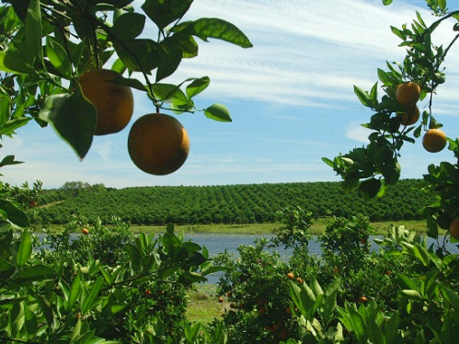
| the ripe orange at pixel <108, 100> size along longest axis (millimeters) | 76 |
| the green leaf at pixel <214, 30> measured length (millimeters) | 89 |
| sensor-to-ripe orange at pixel <108, 100> distance (millimeters) | 836 |
